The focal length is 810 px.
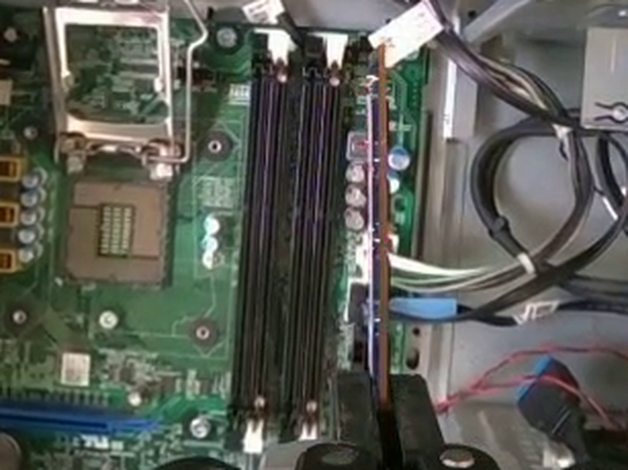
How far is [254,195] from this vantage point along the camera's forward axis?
1.043 ft

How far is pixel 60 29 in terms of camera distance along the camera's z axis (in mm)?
298

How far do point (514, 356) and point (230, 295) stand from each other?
11.8cm

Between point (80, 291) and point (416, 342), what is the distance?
0.14 metres

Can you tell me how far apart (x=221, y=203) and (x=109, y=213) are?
4.5 centimetres

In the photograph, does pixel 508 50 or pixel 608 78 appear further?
pixel 508 50

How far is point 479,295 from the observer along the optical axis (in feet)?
1.06

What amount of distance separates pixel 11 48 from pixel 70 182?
5.9cm

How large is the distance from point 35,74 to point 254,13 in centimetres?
9.1

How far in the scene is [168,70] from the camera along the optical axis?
0.30 m

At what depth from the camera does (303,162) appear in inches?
12.38

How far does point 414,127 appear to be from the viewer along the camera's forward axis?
0.32 metres

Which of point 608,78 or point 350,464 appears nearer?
point 350,464

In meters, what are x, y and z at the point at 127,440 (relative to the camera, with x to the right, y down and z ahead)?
(-0.076, 0.083, 0.341)

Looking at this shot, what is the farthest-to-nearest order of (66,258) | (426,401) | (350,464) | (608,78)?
(66,258)
(608,78)
(426,401)
(350,464)

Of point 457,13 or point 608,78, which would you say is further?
point 457,13

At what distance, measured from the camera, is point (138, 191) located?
1.060 feet

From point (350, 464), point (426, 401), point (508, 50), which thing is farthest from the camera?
point (508, 50)

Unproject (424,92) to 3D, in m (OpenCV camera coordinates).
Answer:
(0.044, -0.057, 0.320)

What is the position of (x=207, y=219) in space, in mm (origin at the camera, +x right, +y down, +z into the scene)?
(-42, -7, 326)

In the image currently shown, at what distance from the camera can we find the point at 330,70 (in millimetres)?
305

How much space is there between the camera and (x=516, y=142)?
1.084 feet

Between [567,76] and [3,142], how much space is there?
0.748ft
